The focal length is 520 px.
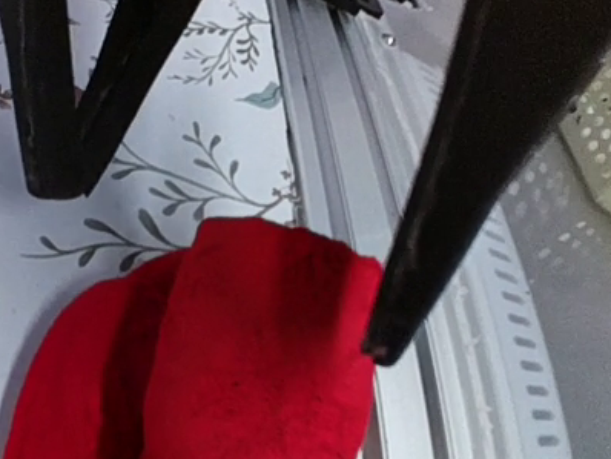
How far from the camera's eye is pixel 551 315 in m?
0.237

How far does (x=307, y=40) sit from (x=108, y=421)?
0.208 metres

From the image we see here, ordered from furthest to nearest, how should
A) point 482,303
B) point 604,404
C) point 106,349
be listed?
point 604,404
point 482,303
point 106,349

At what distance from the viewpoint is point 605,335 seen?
266 millimetres

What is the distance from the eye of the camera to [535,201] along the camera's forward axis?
0.974 feet

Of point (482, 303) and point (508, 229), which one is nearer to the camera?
point (482, 303)

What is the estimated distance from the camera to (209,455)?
0.074 metres

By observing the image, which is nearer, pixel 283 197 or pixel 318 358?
pixel 318 358

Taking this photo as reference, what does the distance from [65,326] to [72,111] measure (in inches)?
1.83

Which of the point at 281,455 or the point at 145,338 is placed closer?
the point at 281,455

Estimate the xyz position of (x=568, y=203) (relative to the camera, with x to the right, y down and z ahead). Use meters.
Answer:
(0.184, -0.020, 0.336)

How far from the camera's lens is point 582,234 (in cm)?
32.2

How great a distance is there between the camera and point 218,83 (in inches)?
7.46

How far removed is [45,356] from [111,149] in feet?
0.171

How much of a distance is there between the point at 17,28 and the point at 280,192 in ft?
0.341

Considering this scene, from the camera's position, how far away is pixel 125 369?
100mm

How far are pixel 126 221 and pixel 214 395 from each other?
0.224 ft

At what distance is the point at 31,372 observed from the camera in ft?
0.302

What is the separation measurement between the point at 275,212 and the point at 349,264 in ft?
0.216

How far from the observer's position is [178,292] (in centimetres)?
9.9

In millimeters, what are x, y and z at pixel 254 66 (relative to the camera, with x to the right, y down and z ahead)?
(-20, -67, 209)

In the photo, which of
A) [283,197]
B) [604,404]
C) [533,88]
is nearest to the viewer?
[533,88]

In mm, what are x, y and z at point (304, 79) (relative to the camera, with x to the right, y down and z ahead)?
(1, -66, 224)
